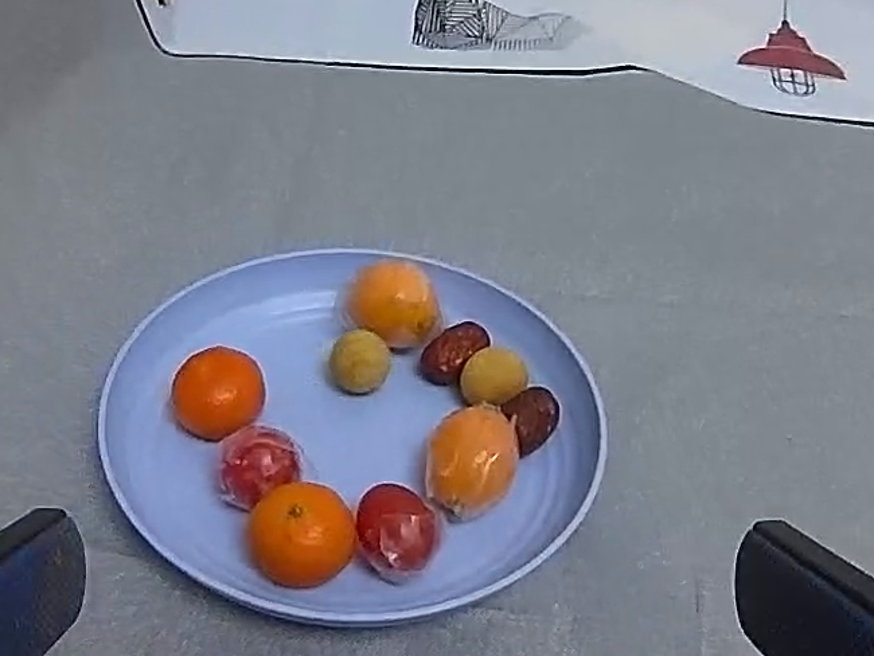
Which side of the orange fruit seen at (297, 528) needs a block so the yellowish fruit seen at (491, 371) can't slide sideways into it, right or left, from the camera's view?
right
Working up from the photo's lower edge, would the yellowish fruit seen at (491, 371) be met sooner than the red tomato-like fruit seen at (394, 528)?
no
To set a sponge in the same half of the image as the orange fruit seen at (297, 528), should the robot put it in the left or right half?
left
Would turning the camera right swing it toward or away from the plate seen at (274, 311)?
away from
